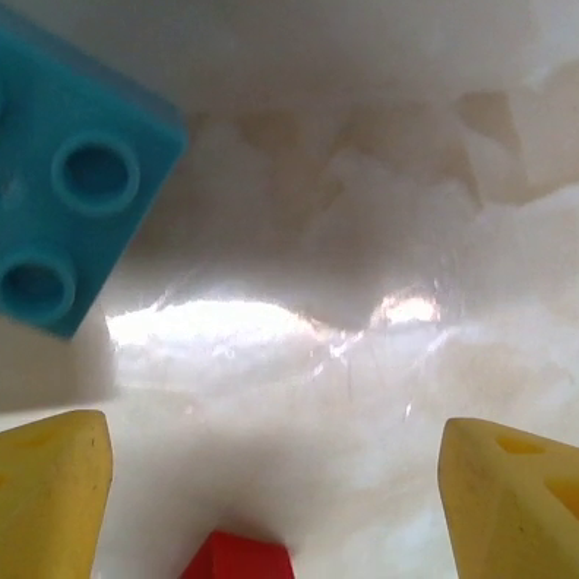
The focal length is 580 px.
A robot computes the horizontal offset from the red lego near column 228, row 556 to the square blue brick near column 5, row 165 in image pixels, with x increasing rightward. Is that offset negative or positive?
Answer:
negative
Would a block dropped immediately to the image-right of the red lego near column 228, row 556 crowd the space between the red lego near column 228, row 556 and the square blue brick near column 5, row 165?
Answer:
no
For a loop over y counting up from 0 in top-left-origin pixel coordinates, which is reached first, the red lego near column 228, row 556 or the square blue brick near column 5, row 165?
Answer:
the square blue brick
